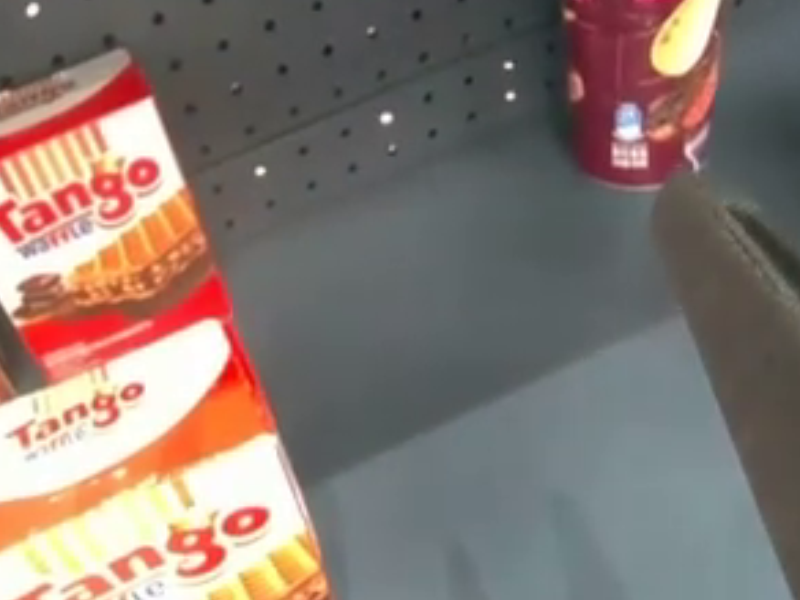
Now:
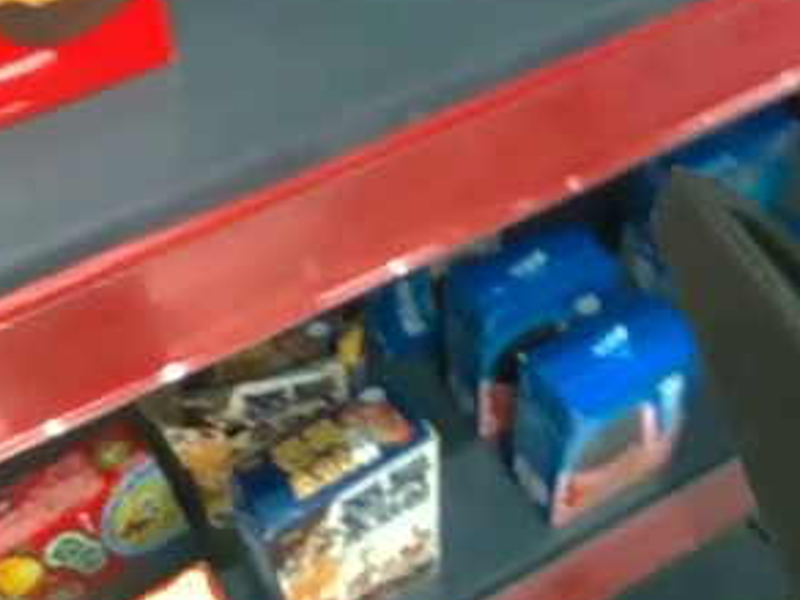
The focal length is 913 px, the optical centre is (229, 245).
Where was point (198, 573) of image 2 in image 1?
out of view
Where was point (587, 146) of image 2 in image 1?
out of view
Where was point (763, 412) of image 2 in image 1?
on the gripper
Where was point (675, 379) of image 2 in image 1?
out of view
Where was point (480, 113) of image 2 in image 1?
out of view
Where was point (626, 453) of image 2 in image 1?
out of view
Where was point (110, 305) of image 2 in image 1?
out of view
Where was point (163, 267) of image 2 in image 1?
out of view
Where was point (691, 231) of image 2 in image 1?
on the gripper
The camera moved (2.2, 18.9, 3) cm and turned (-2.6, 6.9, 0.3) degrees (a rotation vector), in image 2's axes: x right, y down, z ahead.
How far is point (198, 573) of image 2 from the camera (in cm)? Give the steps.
In image 1: out of view, so can't triangulate
Depth ≈ 50.7 cm
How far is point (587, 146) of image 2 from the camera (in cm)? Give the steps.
In image 1: out of view, so can't triangulate
Depth ≈ 28.2 cm
